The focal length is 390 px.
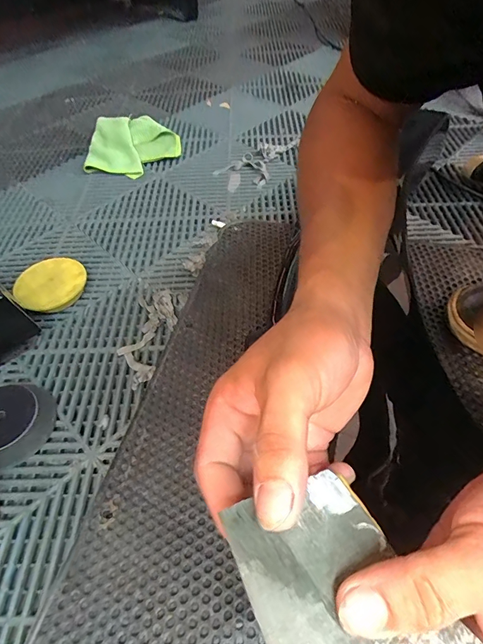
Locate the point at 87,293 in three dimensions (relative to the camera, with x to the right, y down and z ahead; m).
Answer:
(-0.226, -0.041, 0.570)

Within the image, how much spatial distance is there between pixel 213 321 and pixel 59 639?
1.129 ft

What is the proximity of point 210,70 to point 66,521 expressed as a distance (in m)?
1.171

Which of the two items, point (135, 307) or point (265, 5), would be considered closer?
point (135, 307)

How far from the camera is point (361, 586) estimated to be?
14.3 cm

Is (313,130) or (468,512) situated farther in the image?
(313,130)

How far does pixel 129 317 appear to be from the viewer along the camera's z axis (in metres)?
0.546

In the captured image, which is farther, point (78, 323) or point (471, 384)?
point (78, 323)

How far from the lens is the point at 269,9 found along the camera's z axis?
1.500 m

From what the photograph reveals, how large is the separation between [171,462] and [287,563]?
0.879 feet

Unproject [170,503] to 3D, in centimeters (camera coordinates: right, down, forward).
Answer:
(-6.9, 17.6, 37.7)

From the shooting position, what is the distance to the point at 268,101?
0.966 metres

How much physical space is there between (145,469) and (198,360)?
0.137m

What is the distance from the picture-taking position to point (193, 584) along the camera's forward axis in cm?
33.1

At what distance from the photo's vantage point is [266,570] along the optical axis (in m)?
0.148

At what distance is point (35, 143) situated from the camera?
0.853m

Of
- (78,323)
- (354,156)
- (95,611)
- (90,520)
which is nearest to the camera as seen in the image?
(354,156)

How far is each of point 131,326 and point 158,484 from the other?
8.91 inches

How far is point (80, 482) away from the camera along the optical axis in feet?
1.326

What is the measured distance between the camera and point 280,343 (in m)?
0.193

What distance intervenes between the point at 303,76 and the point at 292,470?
3.803ft

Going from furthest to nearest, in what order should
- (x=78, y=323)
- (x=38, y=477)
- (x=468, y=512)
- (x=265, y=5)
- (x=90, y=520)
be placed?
(x=265, y=5)
(x=78, y=323)
(x=38, y=477)
(x=90, y=520)
(x=468, y=512)

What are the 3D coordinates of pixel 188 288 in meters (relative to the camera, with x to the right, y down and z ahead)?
(-0.079, -0.050, 0.574)
